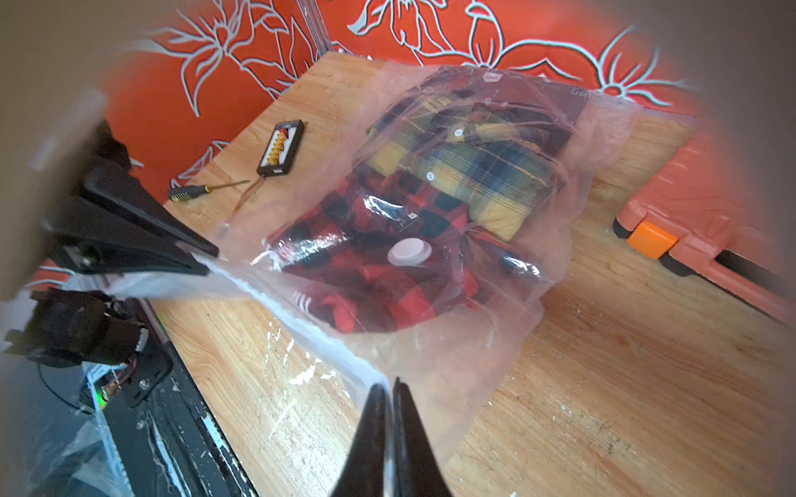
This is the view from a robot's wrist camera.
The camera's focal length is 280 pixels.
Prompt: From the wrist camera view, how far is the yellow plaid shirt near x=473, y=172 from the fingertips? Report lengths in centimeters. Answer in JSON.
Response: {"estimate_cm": 32.4}

